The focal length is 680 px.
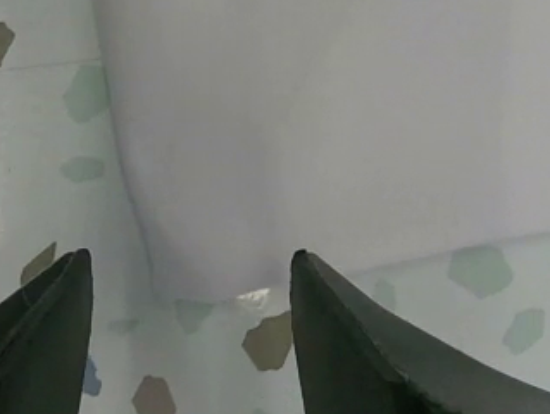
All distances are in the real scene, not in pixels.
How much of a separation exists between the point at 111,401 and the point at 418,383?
136 millimetres

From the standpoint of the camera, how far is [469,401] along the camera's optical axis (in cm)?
7.5

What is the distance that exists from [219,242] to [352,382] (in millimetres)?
98

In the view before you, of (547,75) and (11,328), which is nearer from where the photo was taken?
(11,328)

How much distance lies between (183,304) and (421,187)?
0.244ft

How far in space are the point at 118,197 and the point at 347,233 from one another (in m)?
0.065

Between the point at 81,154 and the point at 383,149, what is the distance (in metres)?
0.082

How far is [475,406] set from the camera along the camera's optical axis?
0.072m

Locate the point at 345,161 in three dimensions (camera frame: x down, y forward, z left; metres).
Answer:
(-0.013, 0.189, -0.019)

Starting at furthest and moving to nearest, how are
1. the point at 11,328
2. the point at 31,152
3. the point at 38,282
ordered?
the point at 31,152 → the point at 38,282 → the point at 11,328

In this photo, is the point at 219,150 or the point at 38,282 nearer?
the point at 38,282

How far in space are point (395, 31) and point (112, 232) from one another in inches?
3.63

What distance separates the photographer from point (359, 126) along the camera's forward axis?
187 mm

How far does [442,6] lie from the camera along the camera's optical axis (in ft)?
0.600

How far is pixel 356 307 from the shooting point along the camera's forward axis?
0.112 metres

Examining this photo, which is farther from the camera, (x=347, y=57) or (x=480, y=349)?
(x=480, y=349)

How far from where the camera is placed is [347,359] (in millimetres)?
98

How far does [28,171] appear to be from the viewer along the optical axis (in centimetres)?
17.2

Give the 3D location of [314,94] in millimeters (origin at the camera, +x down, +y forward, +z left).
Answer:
(-30, 182, -10)

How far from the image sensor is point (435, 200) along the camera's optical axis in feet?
0.649

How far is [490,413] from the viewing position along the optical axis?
0.225 ft

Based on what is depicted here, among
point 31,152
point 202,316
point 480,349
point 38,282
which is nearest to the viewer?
point 38,282

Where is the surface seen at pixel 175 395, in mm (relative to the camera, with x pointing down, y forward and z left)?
(55, 199, 30)
